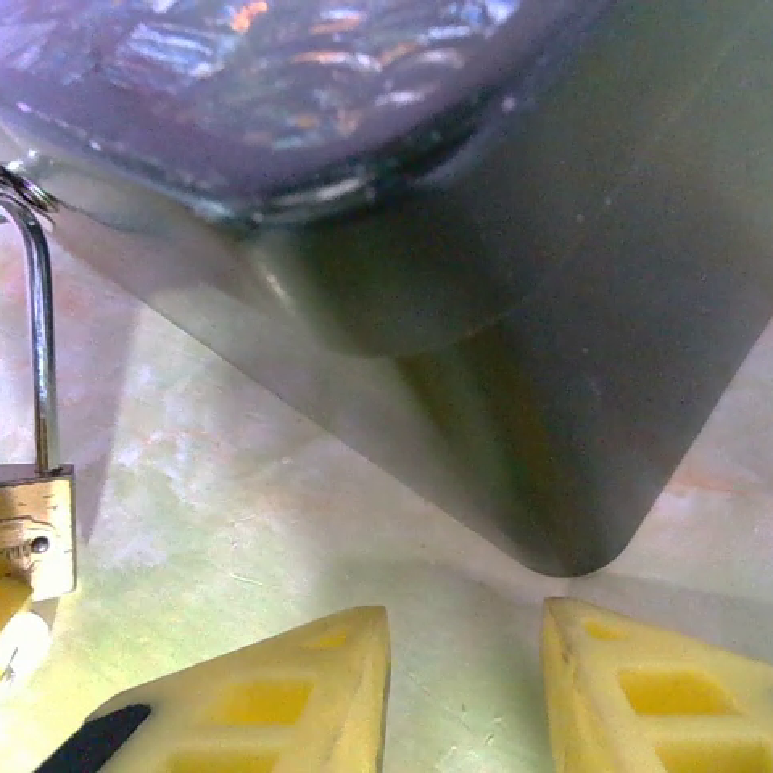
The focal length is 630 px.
What's the range from the camera to the brass padlock, in centimetres?

11.9

What move in the plane normal to the approach direction makes the tool tip face the brass padlock head-on, in centimetres? Use signs: + is right and down.

(-8.8, +0.0)

